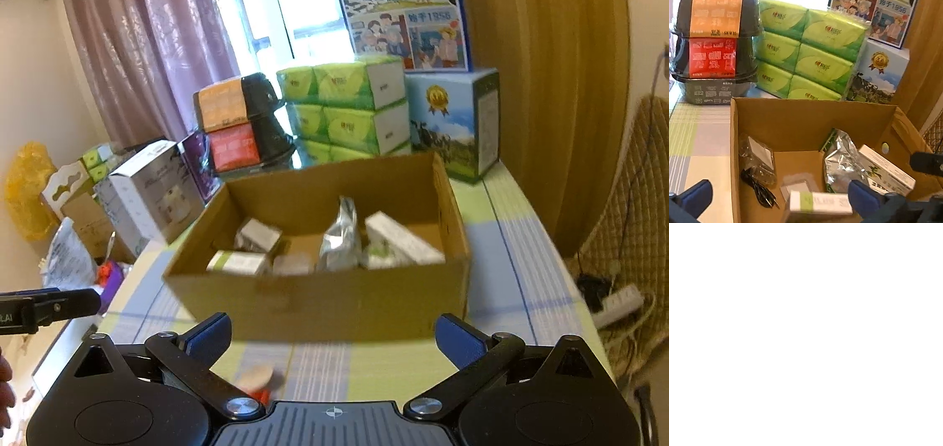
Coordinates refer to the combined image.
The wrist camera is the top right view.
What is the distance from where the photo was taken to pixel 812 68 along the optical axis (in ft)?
1.626

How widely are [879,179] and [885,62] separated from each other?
11.99 inches

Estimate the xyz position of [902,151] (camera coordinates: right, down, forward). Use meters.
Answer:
(0.201, 0.078, 0.412)

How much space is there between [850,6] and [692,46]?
38.3cm

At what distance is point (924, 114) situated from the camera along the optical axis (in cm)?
100.1

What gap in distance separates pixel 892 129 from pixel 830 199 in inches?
10.79

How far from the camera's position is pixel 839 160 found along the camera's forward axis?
1.208 ft

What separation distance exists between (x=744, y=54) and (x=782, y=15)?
128 millimetres

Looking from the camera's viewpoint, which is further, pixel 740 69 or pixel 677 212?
pixel 740 69

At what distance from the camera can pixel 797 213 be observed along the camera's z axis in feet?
0.691

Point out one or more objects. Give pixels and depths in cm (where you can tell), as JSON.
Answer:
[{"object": "small white-and-green box", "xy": [820, 202], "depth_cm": 22.3}, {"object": "blue milk carton box", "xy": [881, 72], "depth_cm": 54.8}, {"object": "open cardboard box", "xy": [814, 103], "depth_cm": 37.1}, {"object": "bagged white charger", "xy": [756, 155], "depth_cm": 32.9}, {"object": "black cable", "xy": [760, 191]}]

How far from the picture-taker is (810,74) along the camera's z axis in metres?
0.506

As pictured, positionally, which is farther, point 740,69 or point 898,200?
point 740,69

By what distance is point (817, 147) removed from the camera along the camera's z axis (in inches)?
17.56

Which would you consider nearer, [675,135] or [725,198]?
[725,198]

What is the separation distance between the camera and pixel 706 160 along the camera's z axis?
1.204 feet

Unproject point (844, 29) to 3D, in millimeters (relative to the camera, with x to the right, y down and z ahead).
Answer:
(83, -170, 422)

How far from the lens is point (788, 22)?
0.466 m
